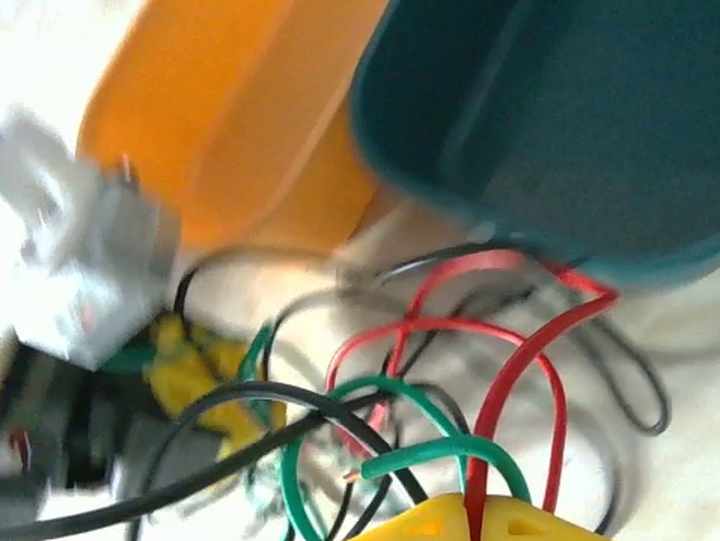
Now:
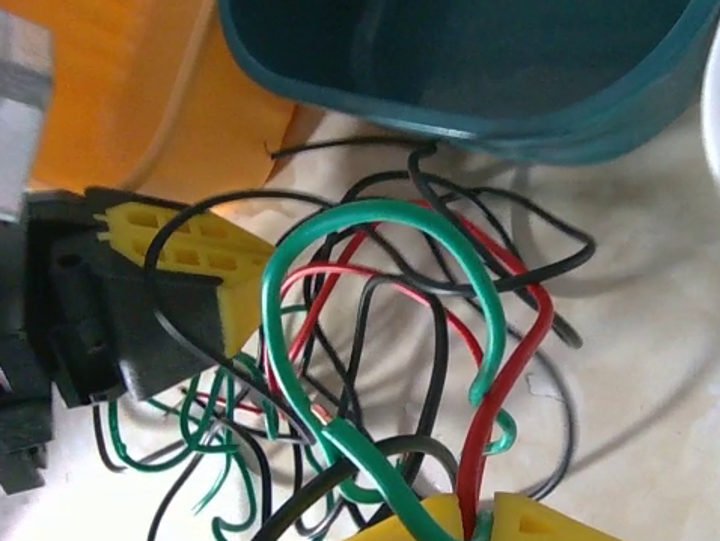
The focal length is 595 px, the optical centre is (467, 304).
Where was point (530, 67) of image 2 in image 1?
[601, 196]
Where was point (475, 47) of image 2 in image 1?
[553, 169]
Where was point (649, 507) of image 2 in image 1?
out of view
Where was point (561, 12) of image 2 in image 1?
[633, 156]
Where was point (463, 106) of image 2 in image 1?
[535, 217]
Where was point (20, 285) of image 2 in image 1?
moved
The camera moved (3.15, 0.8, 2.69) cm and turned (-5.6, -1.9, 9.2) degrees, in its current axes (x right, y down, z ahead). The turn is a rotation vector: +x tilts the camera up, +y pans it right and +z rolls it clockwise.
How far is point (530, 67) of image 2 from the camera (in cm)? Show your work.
Match in image 1: (601, 196)
Lens distortion: small
Corrected for the turn = (601, 196) rotated by (5.6, 1.9, -9.2) degrees = (601, 111)
Parallax in x = 601 - 530 = 71 px
Pixels from centre = 601 - 467 = 134 px
Depth = (focal length * move right - pixels from centre * move ahead) / parallax = (595 * 3.15 - 134 * 2.69) / 71 = (1874.25 - 360.46) / 71 = 1513.79 / 71 = 21.3 cm
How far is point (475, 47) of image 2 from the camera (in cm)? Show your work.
Match in image 1: (553, 169)
Lens distortion: small
Corrected for the turn = (553, 169) rotated by (5.6, 1.9, -9.2) degrees = (548, 91)
Parallax in x = 548 - 475 = 73 px
Pixels from centre = 548 - 467 = 81 px
Depth = (focal length * move right - pixels from centre * move ahead) / parallax = (595 * 3.15 - 81 * 2.69) / 73 = (1874.25 - 217.89) / 73 = 1656.36 / 73 = 22.7 cm
